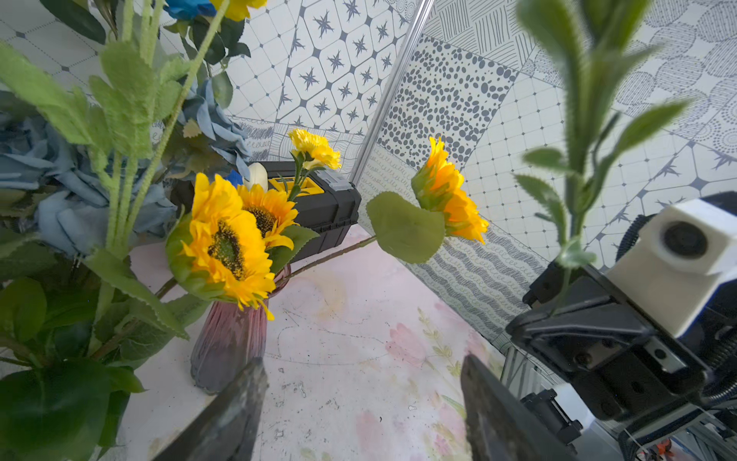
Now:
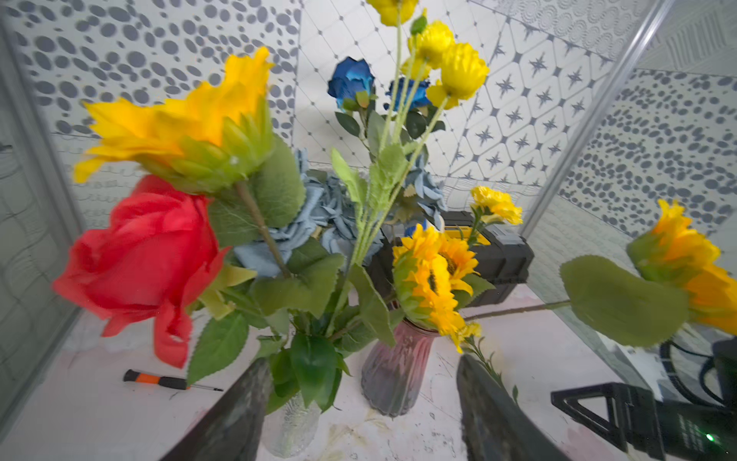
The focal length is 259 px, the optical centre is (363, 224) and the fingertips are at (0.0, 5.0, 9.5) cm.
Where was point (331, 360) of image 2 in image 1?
[99, 386]
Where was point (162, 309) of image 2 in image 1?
out of view
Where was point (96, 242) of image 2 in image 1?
out of view
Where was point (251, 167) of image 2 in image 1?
out of view
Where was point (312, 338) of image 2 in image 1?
[51, 369]
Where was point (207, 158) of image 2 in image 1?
out of view
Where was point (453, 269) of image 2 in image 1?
[272, 223]
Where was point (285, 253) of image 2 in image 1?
out of view
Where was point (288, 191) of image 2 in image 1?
out of view
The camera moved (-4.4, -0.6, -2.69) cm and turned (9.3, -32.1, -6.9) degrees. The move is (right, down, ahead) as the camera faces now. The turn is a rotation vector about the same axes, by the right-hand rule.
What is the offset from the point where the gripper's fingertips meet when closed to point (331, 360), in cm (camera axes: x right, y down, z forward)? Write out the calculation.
In image 1: (99, 386)
Lens distortion: small
With the camera's turn undone = (99, 386) rotated by (-9.3, 32.1, 6.9) degrees = (276, 368)
Disparity in x = 276 - 331 = -55 px
Pixels from centre = 276 - 363 = -87 px
Depth = (focal length * move right - pixels from centre * move ahead) / disparity = (259 * (-4.4) - (-87) * (-2.69)) / (-55) = (-1139.6 - 234.03) / (-55) = -1373.63 / (-55) = 25.0 cm
Right of the camera ≈ -3.0 cm
Down from the camera ≈ 12.3 cm
From the fingertips = (right, down, depth) - fingertips = (-3.0, 12.3, 25.0) - (0.0, 5.0, 9.5) = (-3.0, 7.3, 15.5) cm
Would closing now pinch that exact spot? no
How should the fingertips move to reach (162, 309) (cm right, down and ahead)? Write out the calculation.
In image 1: out of view, so can't triangulate
Estimated depth ≈ 11.5 cm
Right of the camera ≈ -9.0 cm
Down from the camera ≈ 3.5 cm
From the fingertips = (right, down, depth) - fingertips = (-9.0, 3.5, 11.5) - (0.0, 5.0, 9.5) = (-9.0, -1.5, 2.0) cm
Would closing now pinch that exact spot? no
